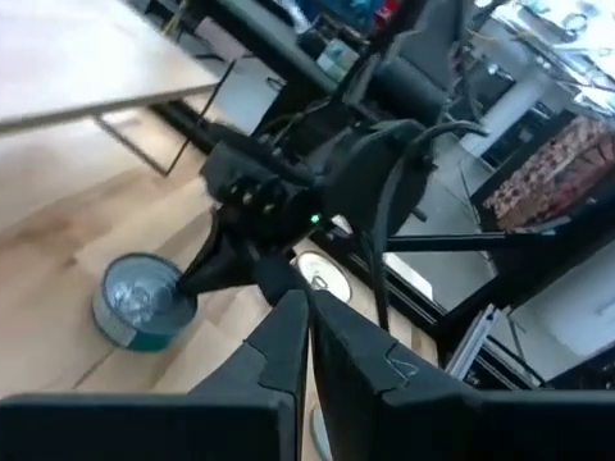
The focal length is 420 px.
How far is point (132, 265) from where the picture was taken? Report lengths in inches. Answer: Around 13.9 in.
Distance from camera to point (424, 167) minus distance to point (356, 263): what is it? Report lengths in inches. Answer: Around -15.4 in.
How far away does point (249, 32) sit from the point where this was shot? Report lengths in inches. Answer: Around 35.6 in.
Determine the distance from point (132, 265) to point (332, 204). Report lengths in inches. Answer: Around 7.6 in.
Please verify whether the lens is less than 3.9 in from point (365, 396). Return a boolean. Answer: True
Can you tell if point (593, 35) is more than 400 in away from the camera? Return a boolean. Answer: False
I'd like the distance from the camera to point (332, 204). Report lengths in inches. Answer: Around 10.7 in.
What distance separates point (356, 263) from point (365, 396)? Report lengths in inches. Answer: Around 24.2 in.
